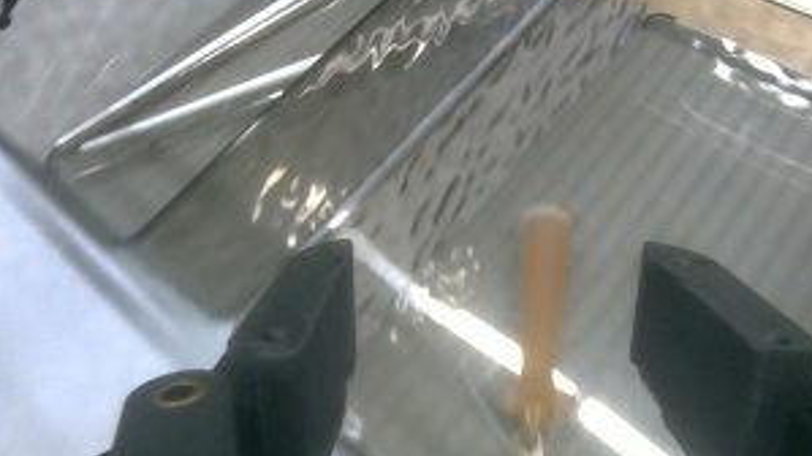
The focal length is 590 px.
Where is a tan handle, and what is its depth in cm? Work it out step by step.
Location: (544, 270)
Edges: (542, 427), (546, 207)
Apparent size = sqrt((546 - 542)^2 + (427 - 207)^2) = 220 px
True size ≈ 8.9 cm
Distance = focal length * true size / apparent size = 590 * 8.9 / 220 = 23.9 cm
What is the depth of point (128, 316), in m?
0.259
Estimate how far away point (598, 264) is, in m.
0.245
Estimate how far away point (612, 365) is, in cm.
22.5
